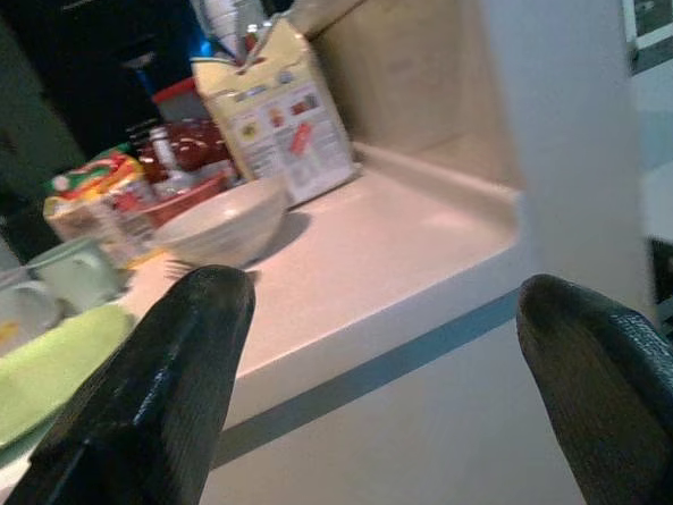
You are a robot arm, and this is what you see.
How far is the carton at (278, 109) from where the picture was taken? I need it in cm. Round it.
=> Maybe 58 centimetres.
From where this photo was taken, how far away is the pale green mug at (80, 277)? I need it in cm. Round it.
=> It's about 54 centimetres away.
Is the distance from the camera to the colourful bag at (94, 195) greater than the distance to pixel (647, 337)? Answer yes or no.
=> Yes.
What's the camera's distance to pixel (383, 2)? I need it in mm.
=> 404 millimetres or so.
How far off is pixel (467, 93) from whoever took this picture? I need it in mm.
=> It's 333 millimetres away.
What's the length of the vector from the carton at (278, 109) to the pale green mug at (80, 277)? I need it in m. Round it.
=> About 0.31 metres.
